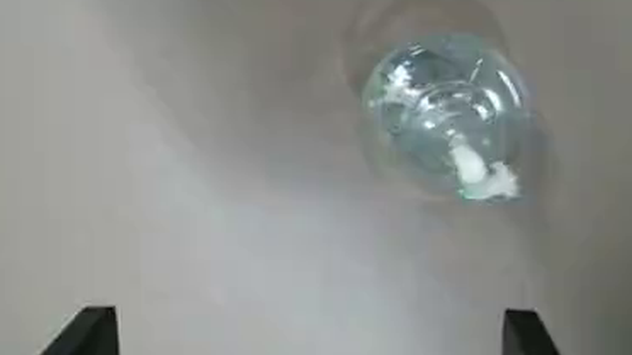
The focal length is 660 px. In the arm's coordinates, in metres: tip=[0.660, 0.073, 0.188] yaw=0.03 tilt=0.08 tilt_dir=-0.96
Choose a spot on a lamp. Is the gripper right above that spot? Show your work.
Lamp: pixel (451, 114)
Spot straight below the gripper: (323, 135)
Error right in the picture ≈ 0.065 m
Error up in the picture ≈ 0.010 m
Picture right, in the arm's axes = (cos(yaw), sin(yaw)) = (cos(0.03), sin(0.03)) = (1.000, 0.030)
Picture up, in the arm's axes = (-sin(yaw), cos(yaw)) = (-0.030, 1.000)
Move = error right × picture right + error up × picture up = 0.065 × (1.000, 0.030) + 0.010 × (-0.030, 1.000) = (0.065, 0.012) m
Target = tip + move = (0.660, 0.073) + (0.065, 0.012) = (0.725, 0.085) m
Length of the move = √(0.065² + 0.012²) = 0.066 m
Lined up (within 0.02 m)? 0.066 ≥ 0.02, so no
